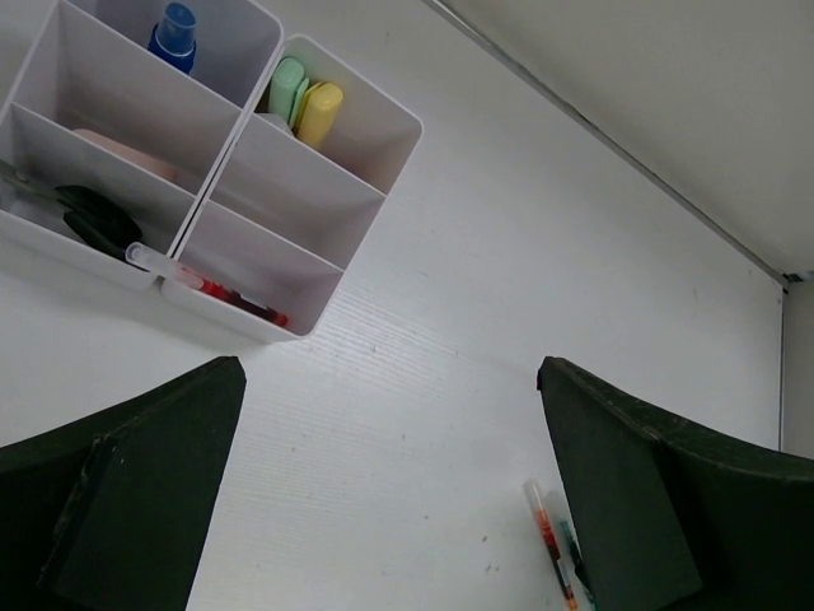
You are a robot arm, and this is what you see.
Question: As a diptych made by cutting this image in two, which panel shows the blue-capped bottle at (173, 43), left or right?
A) right B) left
Answer: B

Question: To get the blue-capped bottle at (173, 43) out of the picture by the longest sideways route, do I slide it right or left?
A) left B) right
Answer: B

